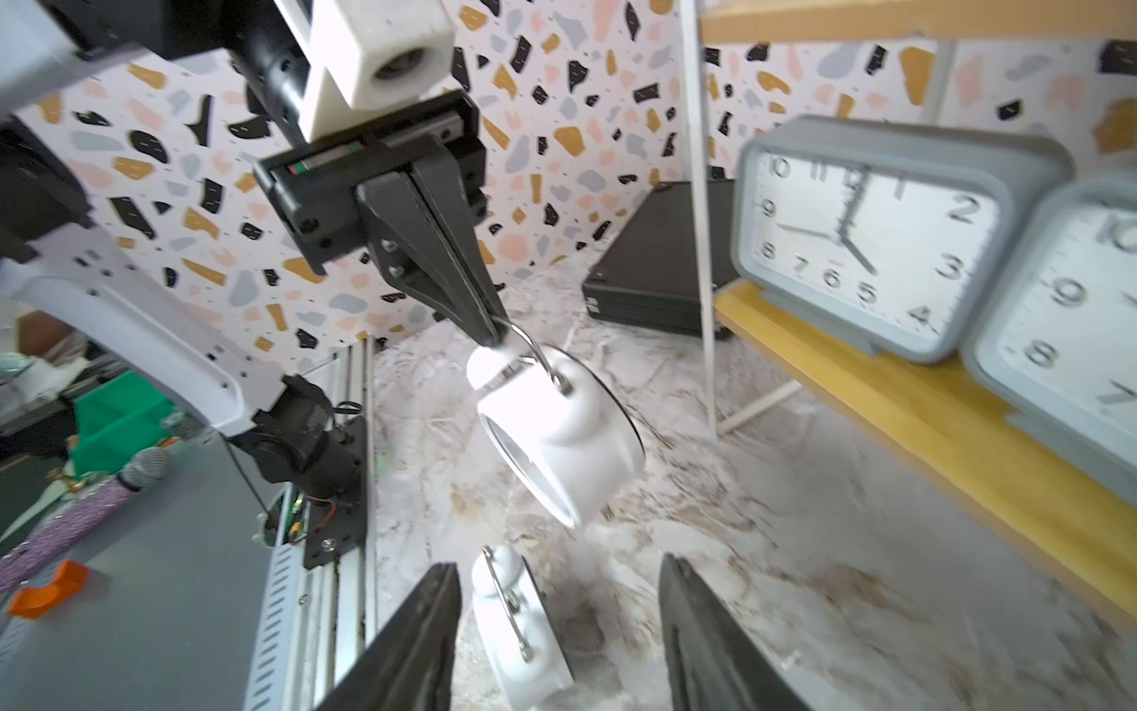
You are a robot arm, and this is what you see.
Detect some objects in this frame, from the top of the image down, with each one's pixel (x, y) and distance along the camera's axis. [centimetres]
gray alarm clock: [887, 236], 21.5 cm
black box: [647, 276], 53.2 cm
green plastic bin: [122, 418], 72.0 cm

